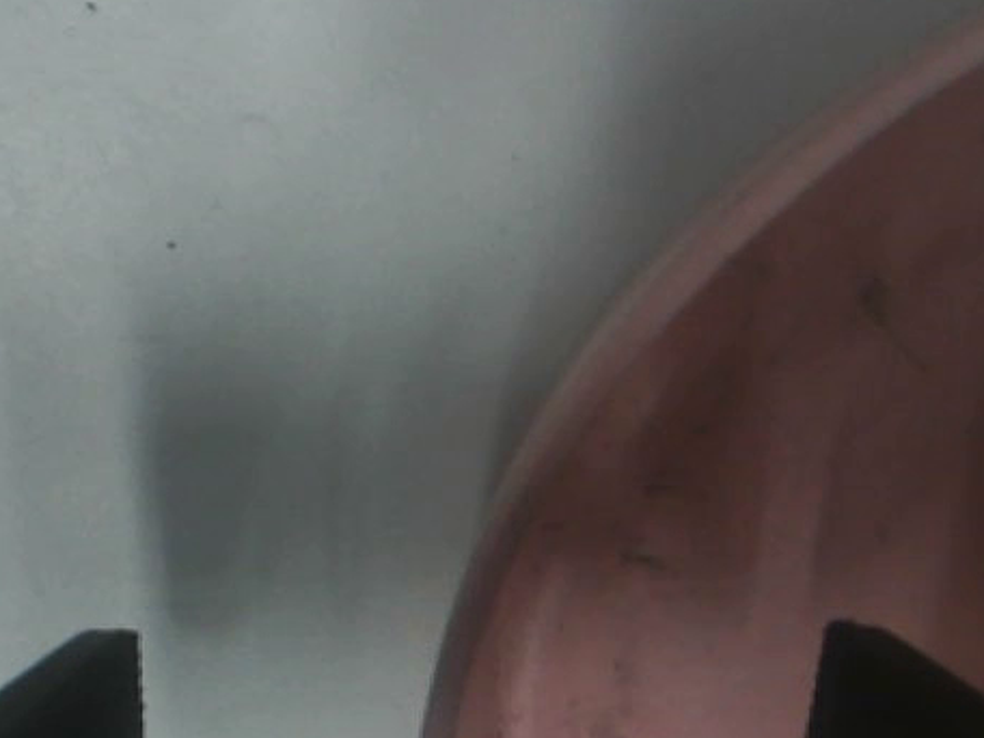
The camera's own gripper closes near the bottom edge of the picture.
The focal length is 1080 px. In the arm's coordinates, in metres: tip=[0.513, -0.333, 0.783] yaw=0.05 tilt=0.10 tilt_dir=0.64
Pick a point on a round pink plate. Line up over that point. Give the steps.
Round pink plate: at (801, 493)
Going straight down, the gripper lands at: (479, 708)
Gap right in the picture: about 0.035 m
Gap up in the picture: about 0.024 m
Picture right, in the arm's axes = (cos(yaw), sin(yaw)) = (cos(0.05), sin(0.05)) = (0.999, 0.050)
Picture up, in the arm's axes = (-sin(yaw), cos(yaw)) = (-0.050, 0.999)
Move = gap right * picture right + gap up * picture up = 0.035 * (0.999, 0.050) + 0.024 * (-0.050, 0.999) = (0.034, 0.026) m
New position = tip + move = (0.513, -0.333) + (0.034, 0.026) = (0.547, -0.307) m
Distance to move = sqrt(0.034^2 + 0.026^2) = 0.043 m
Lined up before moving (within 0.02 m)? 0.043 >= 0.02, so no
